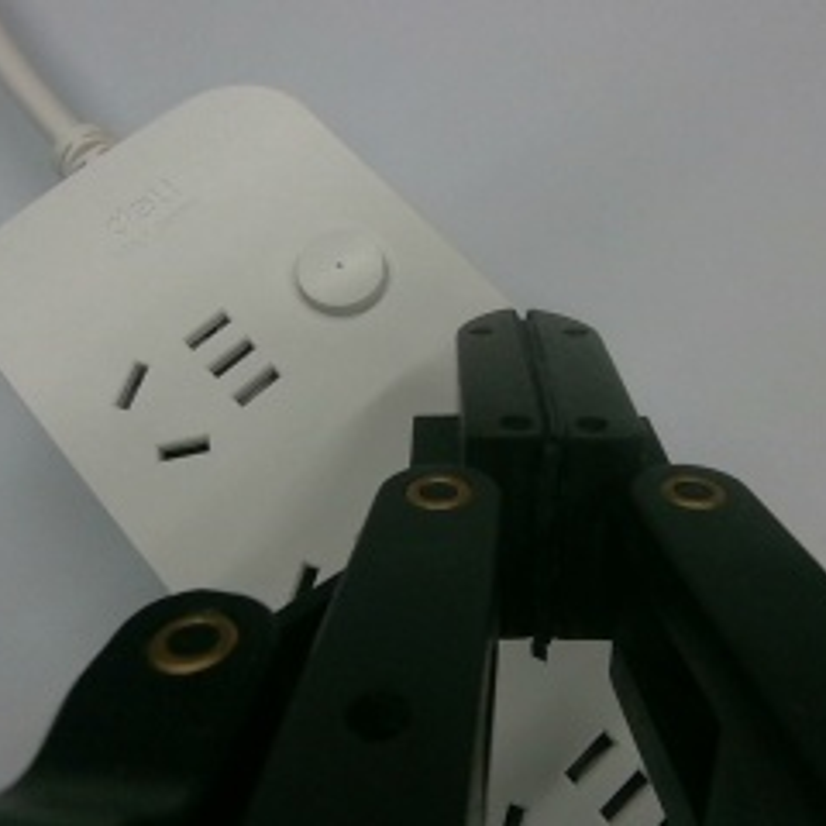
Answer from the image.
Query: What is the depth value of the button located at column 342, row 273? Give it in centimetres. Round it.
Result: About 12 cm.
